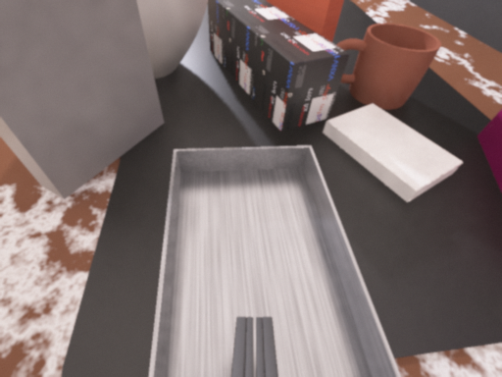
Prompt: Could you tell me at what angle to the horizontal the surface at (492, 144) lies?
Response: 90°.

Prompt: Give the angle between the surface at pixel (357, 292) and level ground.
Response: 90°.

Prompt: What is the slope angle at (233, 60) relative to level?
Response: 90°.

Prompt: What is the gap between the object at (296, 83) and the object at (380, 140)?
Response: 1.6 cm.

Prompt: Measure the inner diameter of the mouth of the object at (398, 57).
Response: 6.7 cm.

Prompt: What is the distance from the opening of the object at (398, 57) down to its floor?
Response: 6.1 cm.

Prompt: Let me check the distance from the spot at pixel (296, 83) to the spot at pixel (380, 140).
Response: 9.1 cm.

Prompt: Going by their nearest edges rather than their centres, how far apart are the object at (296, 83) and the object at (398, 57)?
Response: 2.6 cm.

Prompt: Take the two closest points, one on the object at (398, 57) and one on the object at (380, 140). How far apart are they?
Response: 1.9 cm.

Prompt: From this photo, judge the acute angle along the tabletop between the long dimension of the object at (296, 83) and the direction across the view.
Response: 63°.

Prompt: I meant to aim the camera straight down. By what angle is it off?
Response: 40°.

